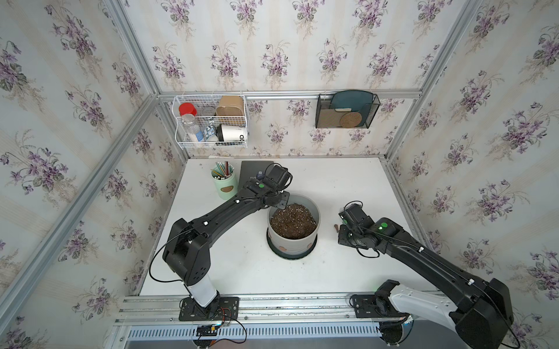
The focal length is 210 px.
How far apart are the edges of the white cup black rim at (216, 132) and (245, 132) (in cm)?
12.5
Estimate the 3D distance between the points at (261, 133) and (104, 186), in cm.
71.4
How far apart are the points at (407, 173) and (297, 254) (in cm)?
74.2
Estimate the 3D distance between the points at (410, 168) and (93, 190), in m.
1.305
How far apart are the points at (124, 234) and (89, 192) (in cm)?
25.3
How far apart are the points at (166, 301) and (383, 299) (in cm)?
74.6
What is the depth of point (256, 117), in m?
1.091
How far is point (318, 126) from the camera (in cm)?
102.5
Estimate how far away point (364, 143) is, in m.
1.223
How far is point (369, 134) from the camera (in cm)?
117.1
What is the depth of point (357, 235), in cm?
63.4
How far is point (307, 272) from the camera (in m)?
0.835
